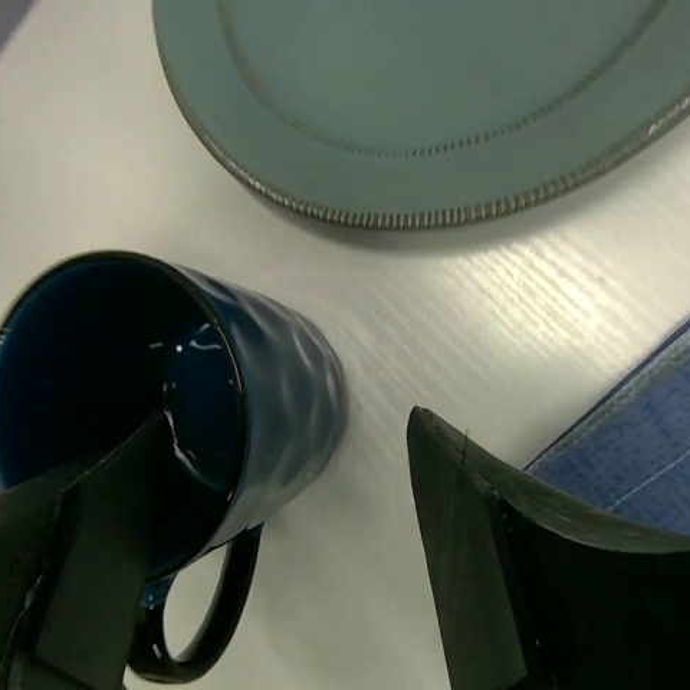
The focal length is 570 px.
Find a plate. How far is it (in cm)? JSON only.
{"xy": [368, 114], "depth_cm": 20.8}
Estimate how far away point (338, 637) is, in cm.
20.6
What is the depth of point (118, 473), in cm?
10.6
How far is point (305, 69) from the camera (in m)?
0.219
